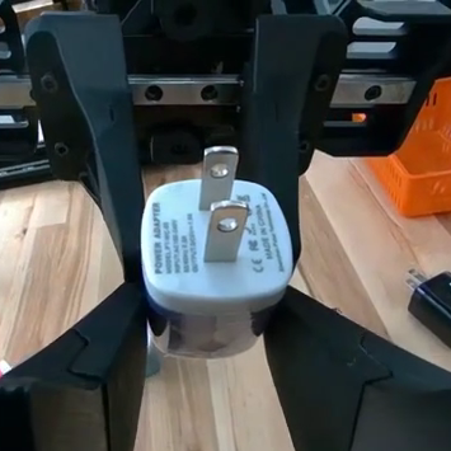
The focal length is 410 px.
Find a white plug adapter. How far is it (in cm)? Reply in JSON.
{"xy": [216, 236], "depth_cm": 7.3}
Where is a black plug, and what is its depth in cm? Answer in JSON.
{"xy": [450, 309], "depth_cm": 26.4}
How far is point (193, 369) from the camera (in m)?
0.302
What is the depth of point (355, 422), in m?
0.063
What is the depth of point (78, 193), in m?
0.502
